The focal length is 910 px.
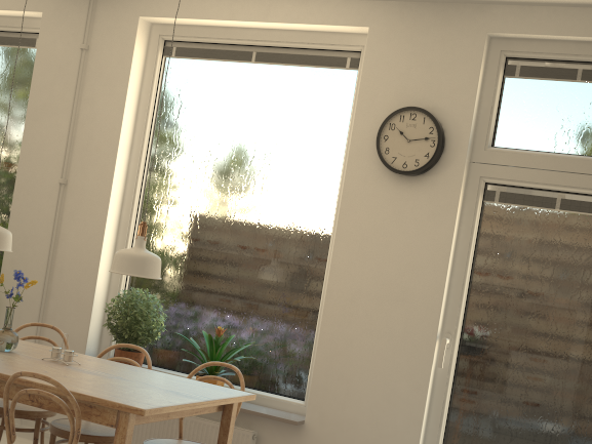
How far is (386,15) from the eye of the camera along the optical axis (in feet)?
16.7

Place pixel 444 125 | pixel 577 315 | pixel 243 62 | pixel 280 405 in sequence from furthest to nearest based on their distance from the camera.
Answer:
pixel 243 62 → pixel 280 405 → pixel 444 125 → pixel 577 315

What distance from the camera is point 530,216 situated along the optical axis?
473cm

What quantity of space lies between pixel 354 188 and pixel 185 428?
5.55 feet

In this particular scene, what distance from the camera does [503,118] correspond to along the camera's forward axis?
4853 mm

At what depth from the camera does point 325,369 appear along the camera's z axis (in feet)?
16.4

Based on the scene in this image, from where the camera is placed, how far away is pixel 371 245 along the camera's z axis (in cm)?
496

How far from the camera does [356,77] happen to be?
17.4 ft

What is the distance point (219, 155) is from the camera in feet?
18.5

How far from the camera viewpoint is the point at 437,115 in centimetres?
489

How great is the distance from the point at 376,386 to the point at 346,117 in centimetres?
156

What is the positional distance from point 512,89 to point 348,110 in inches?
38.0

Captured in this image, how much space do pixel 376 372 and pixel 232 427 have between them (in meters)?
1.01

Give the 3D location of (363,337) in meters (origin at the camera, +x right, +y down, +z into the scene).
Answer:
(0.37, 0.63, 4.93)

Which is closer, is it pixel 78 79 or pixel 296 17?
pixel 296 17

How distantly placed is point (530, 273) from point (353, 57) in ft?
5.37

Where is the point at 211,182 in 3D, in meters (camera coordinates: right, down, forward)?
(-0.52, -0.24, 5.65)

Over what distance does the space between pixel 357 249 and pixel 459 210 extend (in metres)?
0.60

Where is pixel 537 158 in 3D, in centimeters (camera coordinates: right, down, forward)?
(125, -33, 472)

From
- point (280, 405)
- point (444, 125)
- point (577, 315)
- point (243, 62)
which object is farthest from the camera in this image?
point (243, 62)

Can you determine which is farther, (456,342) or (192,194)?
(192,194)

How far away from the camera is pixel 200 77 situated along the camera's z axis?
577 centimetres

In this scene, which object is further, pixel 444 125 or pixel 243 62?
pixel 243 62
